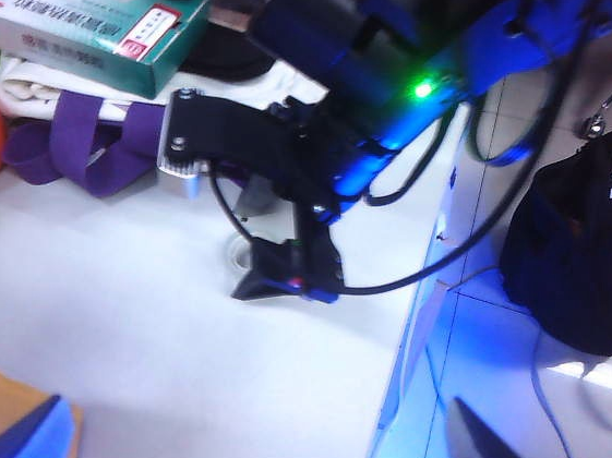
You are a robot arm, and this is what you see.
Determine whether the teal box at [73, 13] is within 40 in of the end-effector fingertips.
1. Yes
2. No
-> 1
